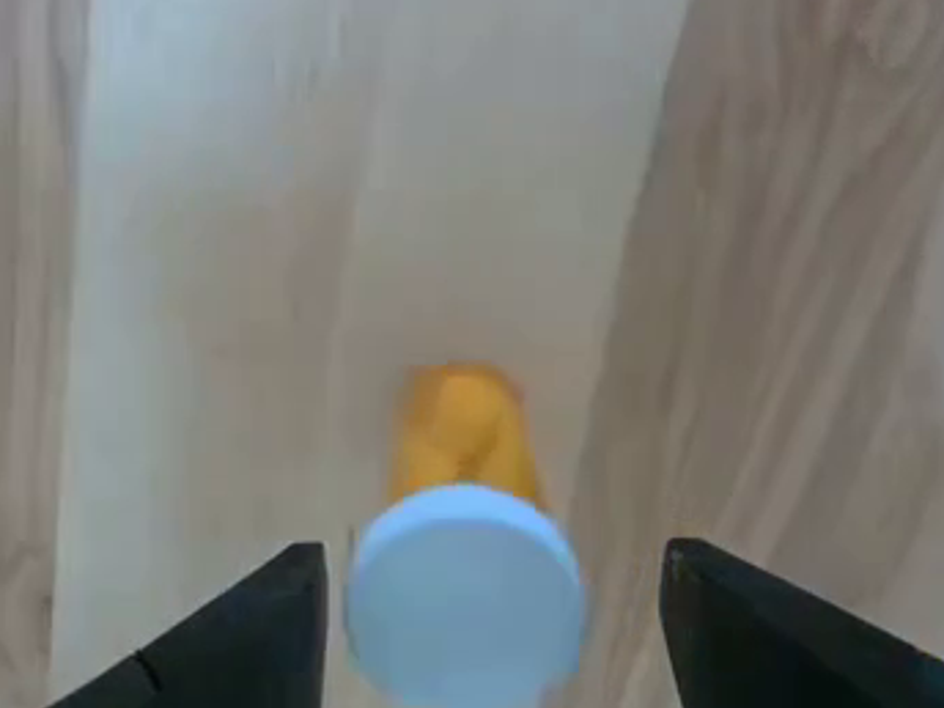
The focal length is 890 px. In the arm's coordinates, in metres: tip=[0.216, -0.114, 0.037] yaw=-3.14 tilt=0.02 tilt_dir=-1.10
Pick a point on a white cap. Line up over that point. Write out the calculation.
White cap: at (467, 596)
Going straight down, the gripper lands at: (493, 583)
Offset right in the picture ≈ -0.004 m
Offset up in the picture ≈ 0.005 m
Picture right, in the arm's axes = (cos(yaw), sin(yaw)) = (cos(-3.14), sin(-3.14)) = (-1.000, -0.002)
Picture up, in the arm's axes = (-sin(yaw), cos(yaw)) = (0.002, -1.000)
Move = offset right × picture right + offset up × picture up = -0.004 × (-1.000, -0.002) + 0.005 × (0.002, -1.000) = (0.004, -0.005) m
Target = tip + move = (0.216, -0.114) + (0.004, -0.005) = (0.220, -0.119) m
Length of the move = √(0.004² + (-0.005)²) = 0.006 m
Already lined up (within 0.02 m)? 0.006 < 0.02, so yes
